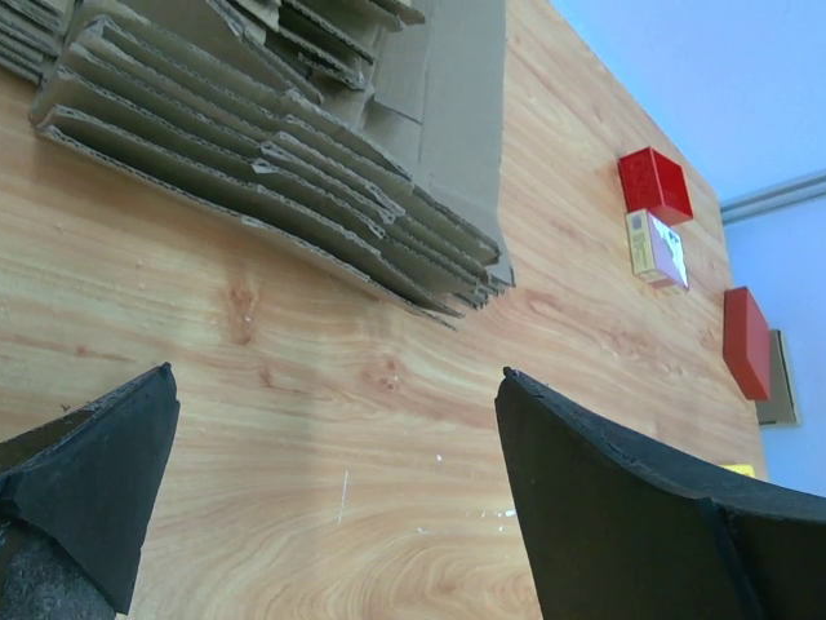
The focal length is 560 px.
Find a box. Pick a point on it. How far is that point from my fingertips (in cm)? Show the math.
Where the fingertips would meet: pixel (336, 380), depth ≈ 14.9 cm
Box: pixel (652, 238), depth ≈ 54.8 cm
Ahead = object depth - fingertip depth = 54.8 - 14.9 = 39.9 cm
Right of the fingertips ≈ 30.8 cm
Down from the fingertips ≈ -9.3 cm
Distance = √(ahead² + right² + down²) = √(39.9² + 30.8² + (-9.3)²) = 51.3 cm
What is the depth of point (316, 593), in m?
0.234
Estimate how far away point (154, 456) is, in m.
0.131
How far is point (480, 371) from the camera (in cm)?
34.6
